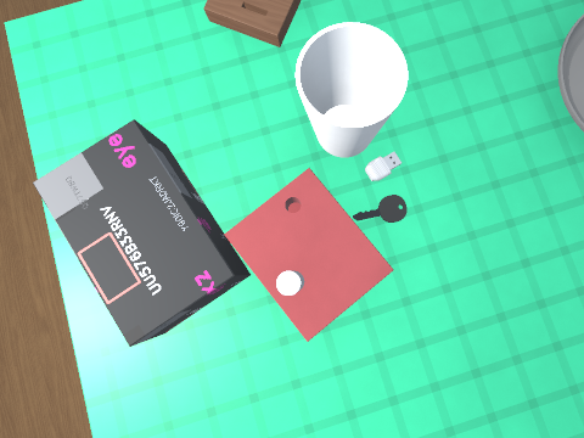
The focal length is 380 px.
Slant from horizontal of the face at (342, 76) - 83°
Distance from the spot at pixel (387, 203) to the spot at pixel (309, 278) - 4 inches
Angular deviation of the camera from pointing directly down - 9°
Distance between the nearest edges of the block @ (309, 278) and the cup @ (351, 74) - 1 inch
